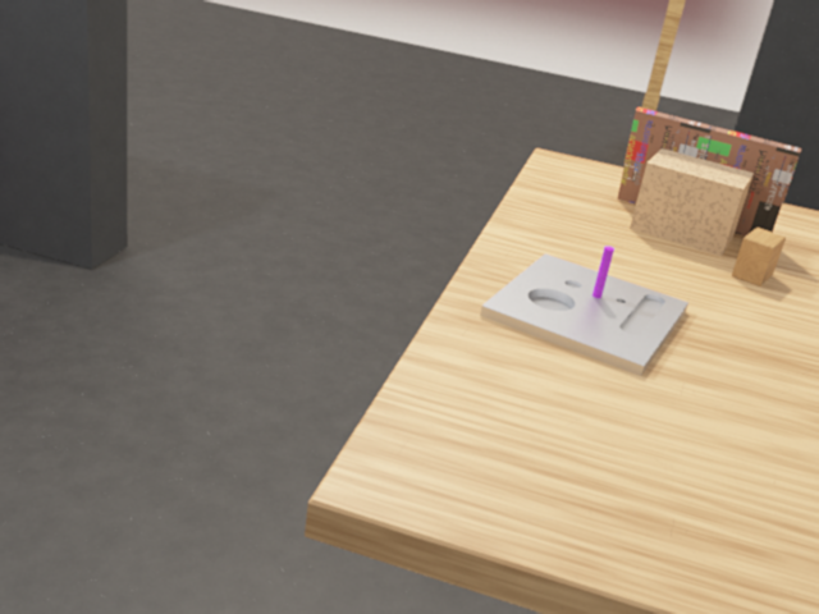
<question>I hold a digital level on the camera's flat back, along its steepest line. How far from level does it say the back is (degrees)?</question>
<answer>63 degrees</answer>
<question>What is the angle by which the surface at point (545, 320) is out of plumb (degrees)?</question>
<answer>89 degrees</answer>
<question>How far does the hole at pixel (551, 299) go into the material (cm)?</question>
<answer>0.9 cm</answer>
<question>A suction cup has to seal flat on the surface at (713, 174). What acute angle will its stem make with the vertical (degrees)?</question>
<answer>1 degree</answer>
